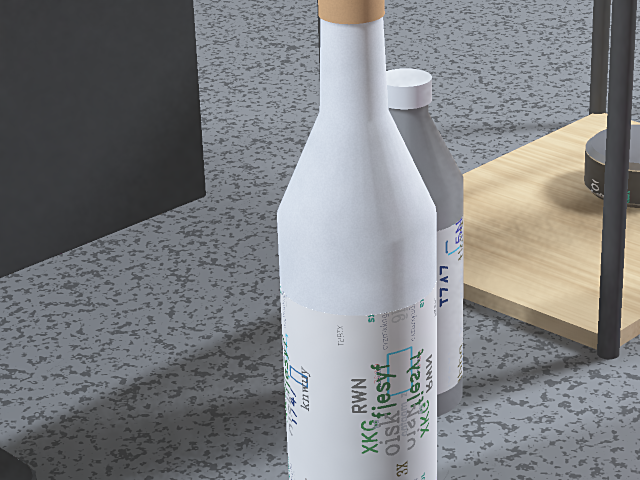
depth of pixel <582, 105>: 144.2cm.
depth of pixel <142, 156>: 100.9cm.
depth of pixel <401, 103>: 92.0cm.
depth of pixel <107, 206>: 100.1cm.
